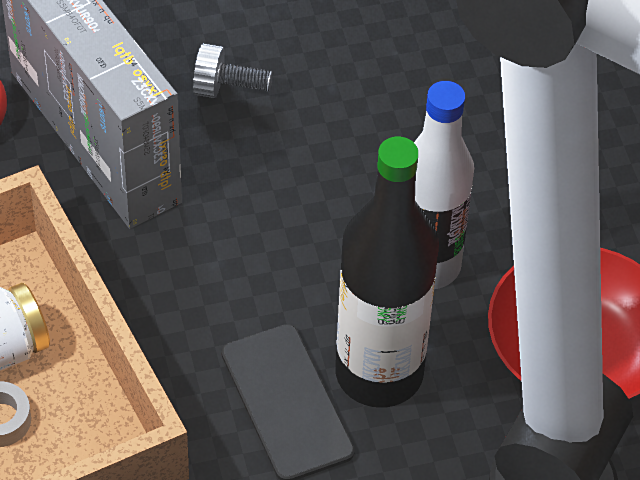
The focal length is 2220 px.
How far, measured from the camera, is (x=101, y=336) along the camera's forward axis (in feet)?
6.140

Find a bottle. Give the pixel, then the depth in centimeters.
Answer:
(445,176), 182.3 centimeters

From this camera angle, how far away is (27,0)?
192.6cm

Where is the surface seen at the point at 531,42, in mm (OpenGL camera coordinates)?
(129, 120, -1348)

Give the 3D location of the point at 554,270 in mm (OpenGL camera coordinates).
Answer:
(163, -21, -1537)

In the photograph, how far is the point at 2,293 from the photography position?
185.3cm

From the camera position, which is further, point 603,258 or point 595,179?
point 603,258

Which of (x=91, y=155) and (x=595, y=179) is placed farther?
(x=91, y=155)

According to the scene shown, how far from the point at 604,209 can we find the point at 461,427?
26.9 cm

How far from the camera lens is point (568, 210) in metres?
1.490

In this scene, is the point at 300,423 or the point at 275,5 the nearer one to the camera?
the point at 300,423

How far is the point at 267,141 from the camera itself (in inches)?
80.22

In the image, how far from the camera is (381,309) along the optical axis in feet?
5.754

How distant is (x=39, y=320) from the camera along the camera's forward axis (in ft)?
6.062

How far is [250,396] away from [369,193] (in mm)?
245

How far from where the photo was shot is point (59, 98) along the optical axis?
1.978 m

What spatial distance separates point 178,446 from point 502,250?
14.62 inches

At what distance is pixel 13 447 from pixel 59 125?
33.0 centimetres
